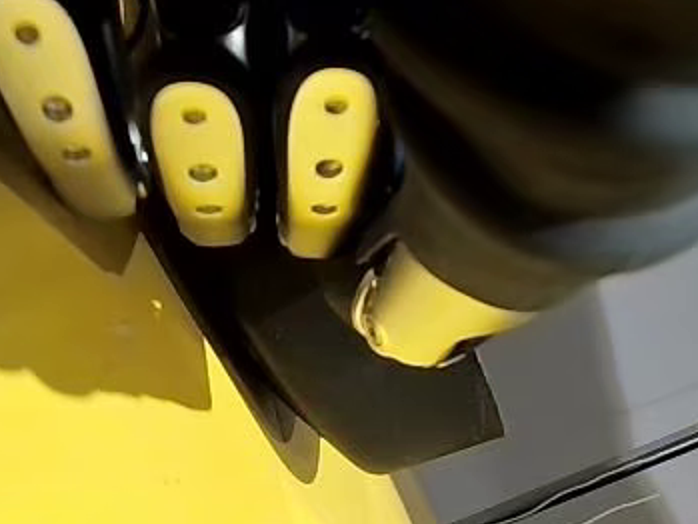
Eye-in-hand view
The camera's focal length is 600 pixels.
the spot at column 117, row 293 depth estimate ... 3.9 in
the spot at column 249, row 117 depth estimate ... 3.4 in
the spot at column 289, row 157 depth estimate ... 3.3 in
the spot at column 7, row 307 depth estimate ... 2.8 in
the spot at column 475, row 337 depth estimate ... 3.6 in
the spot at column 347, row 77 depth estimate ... 3.0 in
